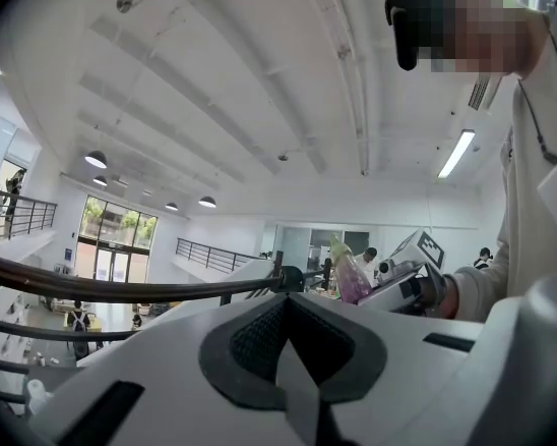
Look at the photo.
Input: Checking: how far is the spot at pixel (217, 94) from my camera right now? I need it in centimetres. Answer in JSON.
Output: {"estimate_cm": 227}
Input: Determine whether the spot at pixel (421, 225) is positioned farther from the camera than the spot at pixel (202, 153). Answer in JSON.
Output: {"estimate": false}
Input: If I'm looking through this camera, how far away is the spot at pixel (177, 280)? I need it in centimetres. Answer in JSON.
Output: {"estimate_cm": 595}
